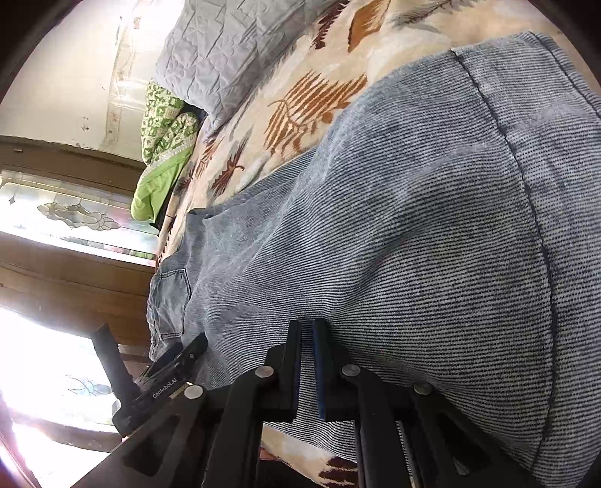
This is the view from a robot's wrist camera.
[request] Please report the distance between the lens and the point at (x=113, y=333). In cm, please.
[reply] 80.4 centimeters
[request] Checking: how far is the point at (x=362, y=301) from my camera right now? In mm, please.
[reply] 93 millimeters
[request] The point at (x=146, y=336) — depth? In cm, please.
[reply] 93.0 centimeters
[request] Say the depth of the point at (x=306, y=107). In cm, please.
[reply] 19.0 centimeters
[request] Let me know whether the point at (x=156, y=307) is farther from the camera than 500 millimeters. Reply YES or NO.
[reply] NO
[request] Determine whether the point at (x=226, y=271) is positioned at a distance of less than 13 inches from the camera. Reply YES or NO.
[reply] YES
